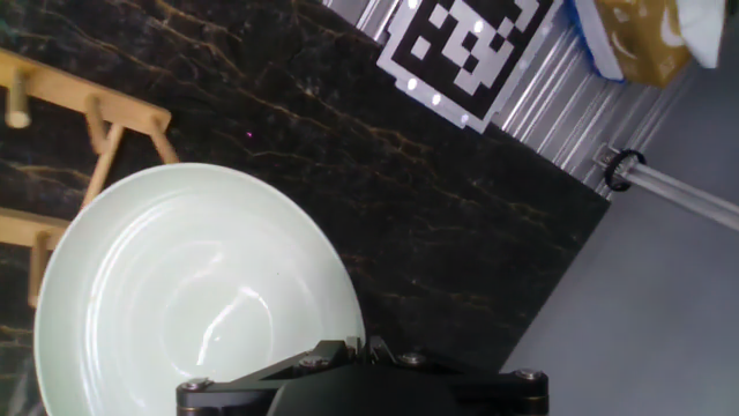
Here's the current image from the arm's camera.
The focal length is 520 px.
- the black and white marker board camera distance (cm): 54.3
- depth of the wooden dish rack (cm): 38.9
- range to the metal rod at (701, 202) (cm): 65.6
